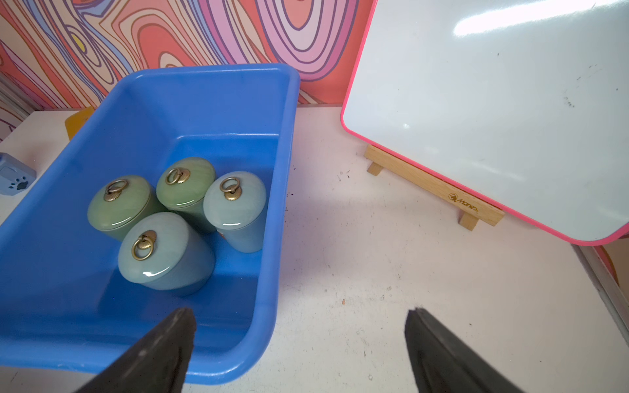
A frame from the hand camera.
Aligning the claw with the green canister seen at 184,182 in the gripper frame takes 16.1 cm to the left and 2.7 cm down.
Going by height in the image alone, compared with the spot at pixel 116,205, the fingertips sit lower.
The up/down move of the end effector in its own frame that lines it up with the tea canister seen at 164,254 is 7.5 cm down.
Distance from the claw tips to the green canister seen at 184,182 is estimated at 26.1 cm.
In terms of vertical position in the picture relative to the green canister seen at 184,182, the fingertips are further down.
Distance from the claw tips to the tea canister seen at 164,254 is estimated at 21.6 cm.
